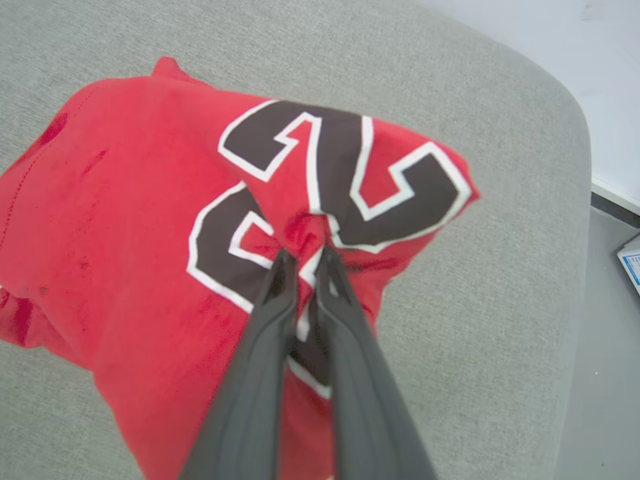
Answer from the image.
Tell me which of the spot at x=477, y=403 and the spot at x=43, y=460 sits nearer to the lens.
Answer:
spot at x=43, y=460
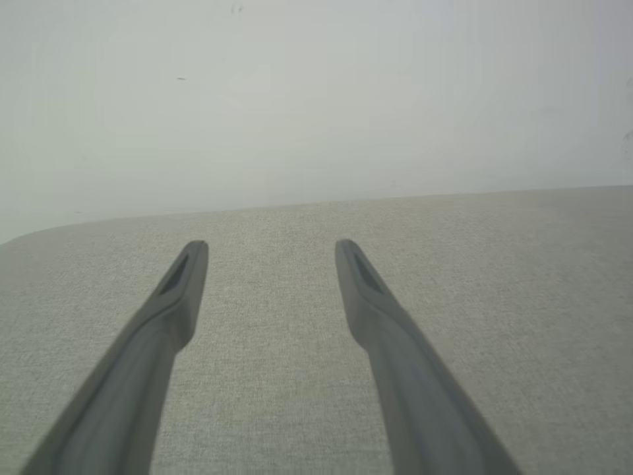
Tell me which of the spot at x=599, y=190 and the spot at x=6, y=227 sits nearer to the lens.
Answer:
spot at x=599, y=190
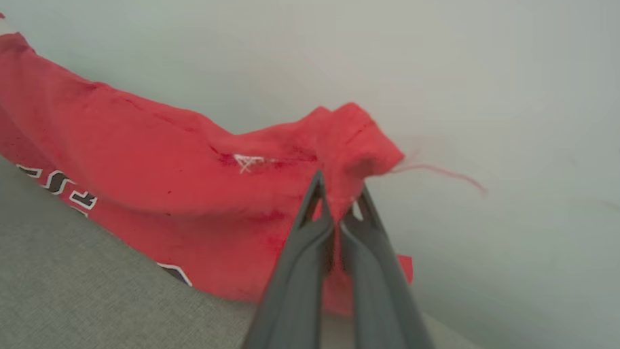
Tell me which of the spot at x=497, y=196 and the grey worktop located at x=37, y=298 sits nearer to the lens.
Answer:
grey worktop located at x=37, y=298
